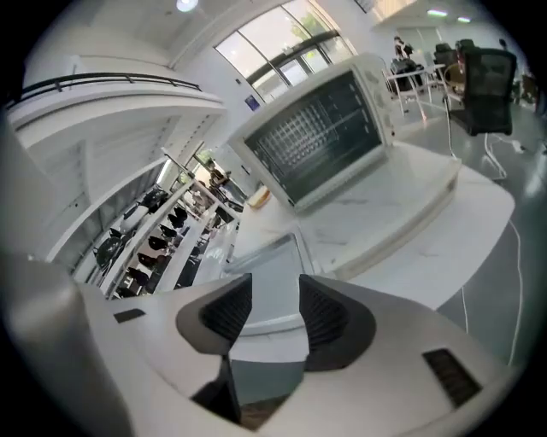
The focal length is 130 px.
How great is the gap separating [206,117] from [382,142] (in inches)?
199.01

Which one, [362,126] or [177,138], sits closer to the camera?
[362,126]

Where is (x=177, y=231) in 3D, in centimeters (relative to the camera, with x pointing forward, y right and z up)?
(155.8, -140.2, -24.3)

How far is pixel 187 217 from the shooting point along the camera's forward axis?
69.08 inches

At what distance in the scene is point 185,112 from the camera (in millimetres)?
1863

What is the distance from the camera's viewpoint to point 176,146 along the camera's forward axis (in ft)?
10.777

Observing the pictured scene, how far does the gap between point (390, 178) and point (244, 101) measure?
471.0 centimetres

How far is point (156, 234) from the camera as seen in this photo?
1.299 metres

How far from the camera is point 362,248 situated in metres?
0.160

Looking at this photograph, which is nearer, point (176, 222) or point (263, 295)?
point (263, 295)

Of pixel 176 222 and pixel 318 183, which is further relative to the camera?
pixel 176 222

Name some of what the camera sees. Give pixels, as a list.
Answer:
- wire rack (312, 137)

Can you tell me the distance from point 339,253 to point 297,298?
0.119 m

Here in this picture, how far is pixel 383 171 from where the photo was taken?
0.895 ft

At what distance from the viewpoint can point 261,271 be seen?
1.071ft

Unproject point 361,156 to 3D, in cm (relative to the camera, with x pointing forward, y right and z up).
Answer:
(31.6, 24.7, 16.8)

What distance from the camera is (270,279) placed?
0.290 m

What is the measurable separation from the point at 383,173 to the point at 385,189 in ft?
0.208
